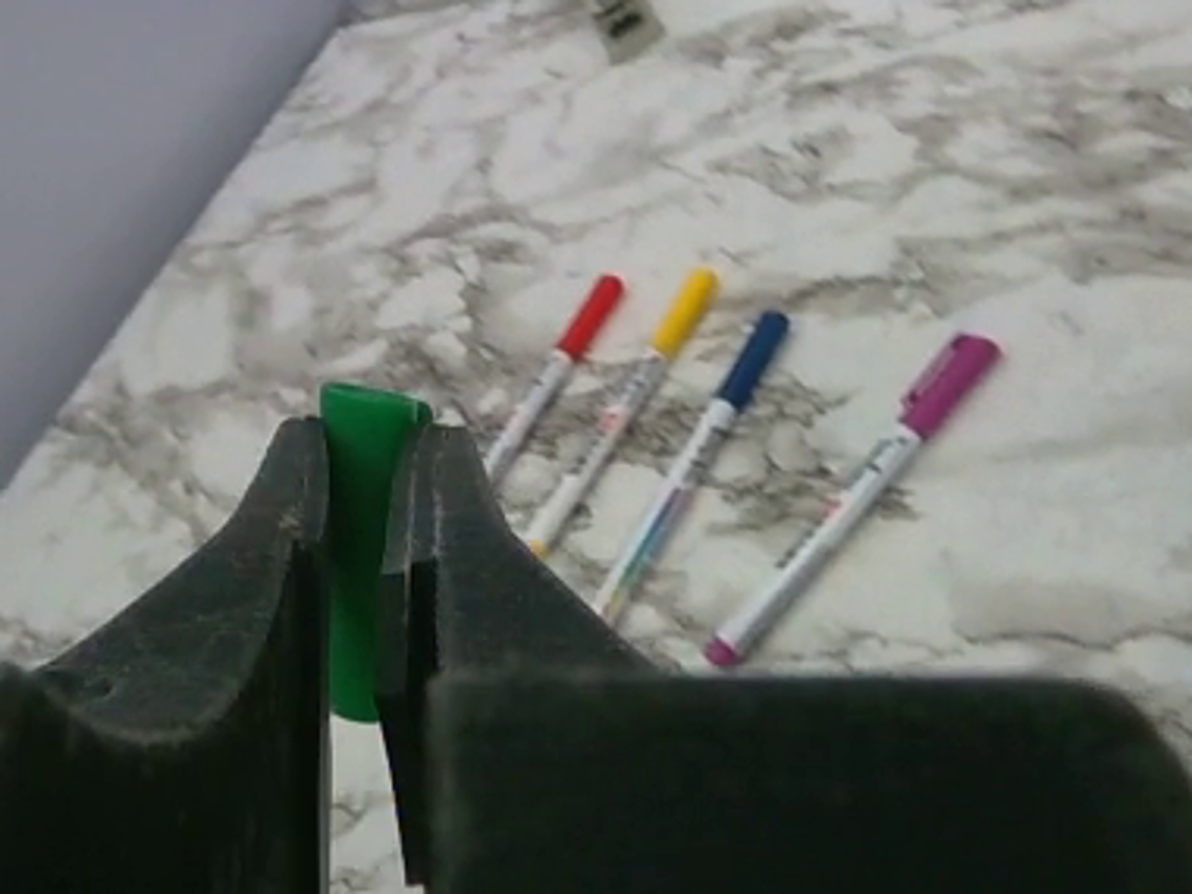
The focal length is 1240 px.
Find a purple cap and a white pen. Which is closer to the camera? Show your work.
Purple cap: pixel (964, 365), depth ≈ 40.5 cm
White pen: pixel (635, 390), depth ≈ 48.5 cm
Compare the depths: 40.5 < 48.5
Closer to the camera: purple cap
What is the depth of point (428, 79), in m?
0.78
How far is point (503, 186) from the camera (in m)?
0.65
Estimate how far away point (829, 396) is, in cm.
43.9
